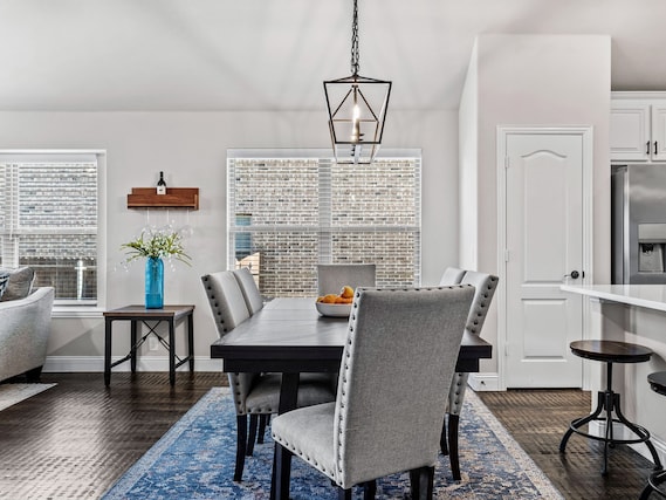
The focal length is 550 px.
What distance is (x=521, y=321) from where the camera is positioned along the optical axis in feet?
13.8

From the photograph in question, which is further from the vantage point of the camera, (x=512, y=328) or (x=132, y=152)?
(x=132, y=152)

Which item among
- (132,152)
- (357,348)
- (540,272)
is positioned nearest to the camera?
(357,348)

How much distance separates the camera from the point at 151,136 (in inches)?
195

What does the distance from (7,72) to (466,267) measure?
403 centimetres

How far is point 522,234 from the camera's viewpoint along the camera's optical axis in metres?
4.18

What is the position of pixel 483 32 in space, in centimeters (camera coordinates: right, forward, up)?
(113, 413, 163)

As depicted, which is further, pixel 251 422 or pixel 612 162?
pixel 612 162

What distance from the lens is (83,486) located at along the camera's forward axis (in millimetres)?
2552

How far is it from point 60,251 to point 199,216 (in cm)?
134

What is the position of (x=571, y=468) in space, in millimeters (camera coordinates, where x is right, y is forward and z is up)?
(1166, 2677, -1069)

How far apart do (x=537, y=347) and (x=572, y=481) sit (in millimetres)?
1752

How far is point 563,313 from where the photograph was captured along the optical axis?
4.19 metres

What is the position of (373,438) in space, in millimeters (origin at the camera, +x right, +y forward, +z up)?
(125, 1679, -572)

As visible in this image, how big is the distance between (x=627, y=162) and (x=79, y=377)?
16.0 ft

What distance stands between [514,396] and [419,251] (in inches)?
58.9

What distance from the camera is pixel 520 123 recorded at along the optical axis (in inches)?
164

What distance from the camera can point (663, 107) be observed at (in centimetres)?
440

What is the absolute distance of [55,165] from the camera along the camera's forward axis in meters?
5.09

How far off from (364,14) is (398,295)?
2.98 meters

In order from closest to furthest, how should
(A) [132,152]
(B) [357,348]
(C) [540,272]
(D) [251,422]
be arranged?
(B) [357,348] < (D) [251,422] < (C) [540,272] < (A) [132,152]

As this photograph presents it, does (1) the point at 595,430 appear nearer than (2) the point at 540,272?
Yes

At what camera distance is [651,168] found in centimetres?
397
